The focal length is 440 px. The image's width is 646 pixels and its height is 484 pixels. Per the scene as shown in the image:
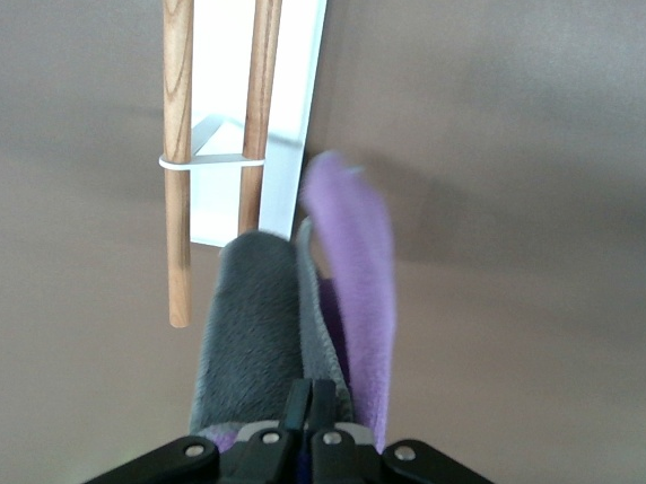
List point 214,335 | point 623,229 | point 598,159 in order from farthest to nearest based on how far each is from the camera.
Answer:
point 623,229 > point 598,159 > point 214,335

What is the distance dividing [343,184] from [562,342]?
0.352m

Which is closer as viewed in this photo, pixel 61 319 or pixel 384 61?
pixel 384 61

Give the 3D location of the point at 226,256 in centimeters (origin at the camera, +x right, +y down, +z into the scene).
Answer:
(-5.3, 0.8, 24.5)

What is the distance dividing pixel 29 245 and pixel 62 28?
0.690ft

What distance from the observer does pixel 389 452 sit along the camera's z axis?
4.32 inches

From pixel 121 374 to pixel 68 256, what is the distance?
0.158 metres

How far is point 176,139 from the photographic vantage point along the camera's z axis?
251 mm

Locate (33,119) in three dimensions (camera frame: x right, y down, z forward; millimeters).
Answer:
(-246, -104, 382)

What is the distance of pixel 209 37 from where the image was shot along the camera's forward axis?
0.346 metres

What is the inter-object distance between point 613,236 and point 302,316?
0.352 m

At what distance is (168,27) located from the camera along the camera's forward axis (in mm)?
224

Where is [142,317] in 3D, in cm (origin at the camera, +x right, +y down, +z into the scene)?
(-19.4, 8.2, 47.5)

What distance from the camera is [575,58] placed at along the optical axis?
340mm

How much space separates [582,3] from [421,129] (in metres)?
0.146

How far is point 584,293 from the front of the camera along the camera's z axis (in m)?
0.438

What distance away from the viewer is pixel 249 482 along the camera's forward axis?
0.094 m

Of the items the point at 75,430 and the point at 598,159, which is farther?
the point at 75,430

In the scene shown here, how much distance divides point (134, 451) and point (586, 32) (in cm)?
68.0

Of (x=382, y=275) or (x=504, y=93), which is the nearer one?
(x=382, y=275)

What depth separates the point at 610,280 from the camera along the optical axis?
430 mm

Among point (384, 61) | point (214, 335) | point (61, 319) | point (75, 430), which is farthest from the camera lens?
point (75, 430)

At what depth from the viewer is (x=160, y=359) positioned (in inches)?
19.76
